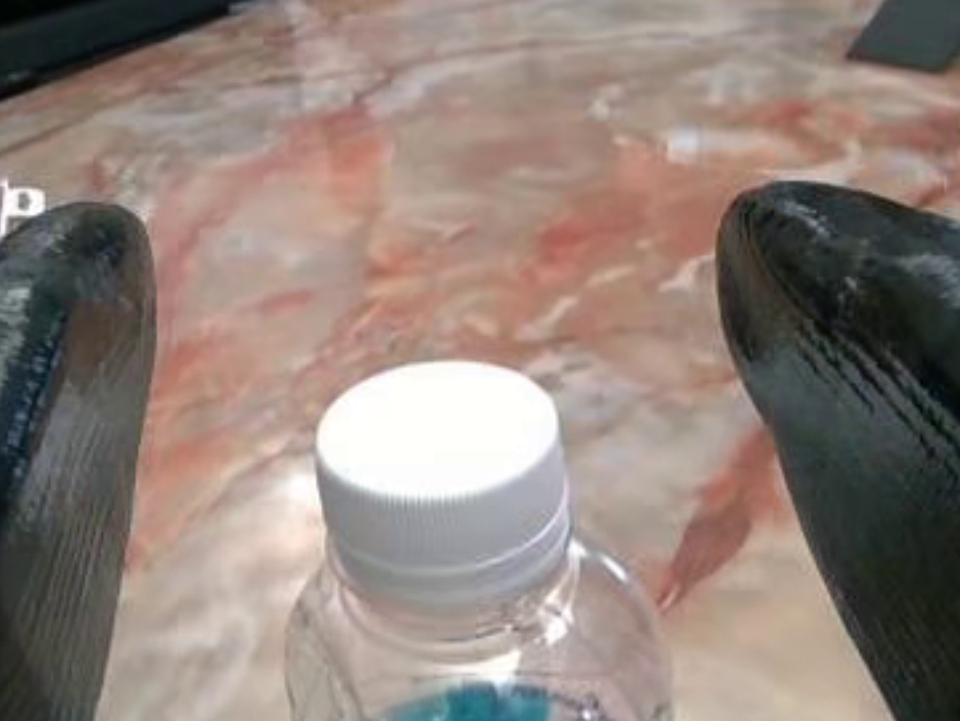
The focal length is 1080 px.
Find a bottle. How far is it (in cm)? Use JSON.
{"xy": [474, 666], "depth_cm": 13.5}
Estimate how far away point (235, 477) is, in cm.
37.2
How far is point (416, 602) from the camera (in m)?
0.131
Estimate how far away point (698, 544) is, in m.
0.305
